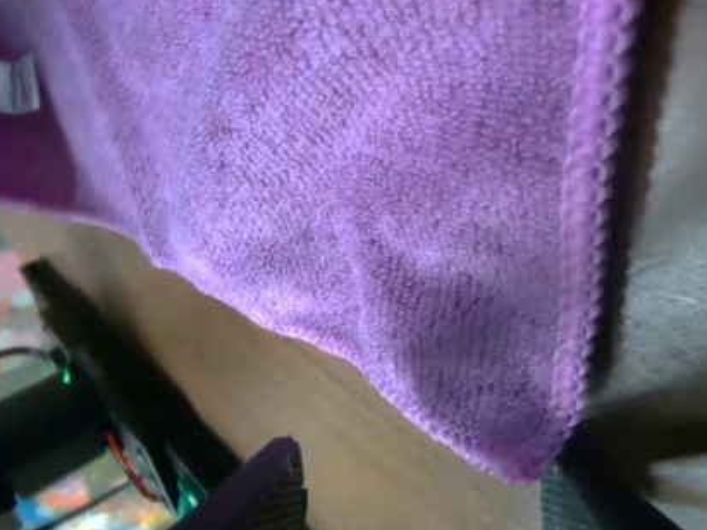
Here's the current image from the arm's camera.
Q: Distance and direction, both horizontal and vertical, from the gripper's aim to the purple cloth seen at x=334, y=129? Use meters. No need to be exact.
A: left by 0.01 meters, up by 0.05 meters
